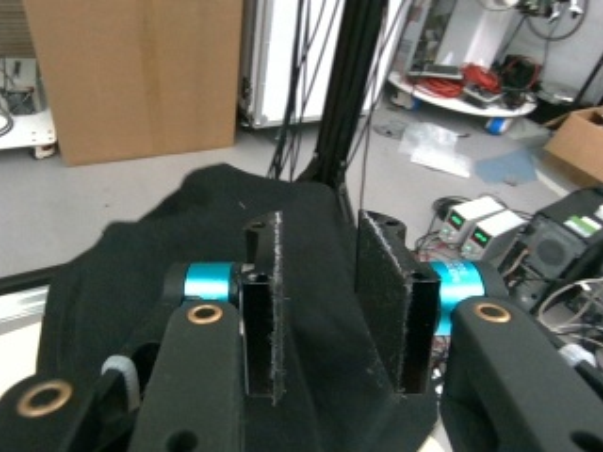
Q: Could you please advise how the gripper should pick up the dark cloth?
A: Pinch a fold gently.
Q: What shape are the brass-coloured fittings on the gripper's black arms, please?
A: They are round, like small rings.
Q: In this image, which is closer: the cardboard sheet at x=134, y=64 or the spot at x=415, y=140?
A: the cardboard sheet at x=134, y=64
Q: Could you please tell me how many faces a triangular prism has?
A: A triangular prism has five faces.
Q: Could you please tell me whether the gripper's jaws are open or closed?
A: The gripper's jaws are open, with a gap between them.
